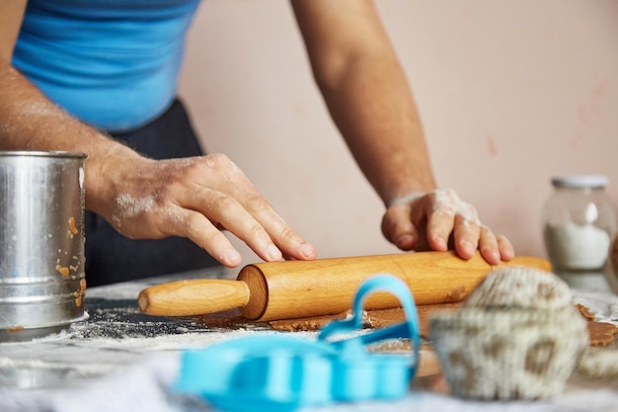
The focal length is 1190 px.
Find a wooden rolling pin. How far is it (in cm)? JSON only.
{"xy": [324, 285], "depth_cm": 97.5}
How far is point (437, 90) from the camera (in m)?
1.793
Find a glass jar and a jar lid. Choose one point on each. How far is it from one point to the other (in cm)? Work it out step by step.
Glass jar: at (579, 223), depth: about 145.7 cm
Jar lid: at (580, 181), depth: about 144.5 cm
Difference across the image: about 5.2 cm
Depth difference = 145.7 - 144.5 = 1.2 cm
Distance = sqrt(difference across the image^2 + depth difference^2) = sqrt(5.2^2 + 1.2^2) = 5.3 cm
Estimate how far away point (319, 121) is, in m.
1.848
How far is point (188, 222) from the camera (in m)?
0.958
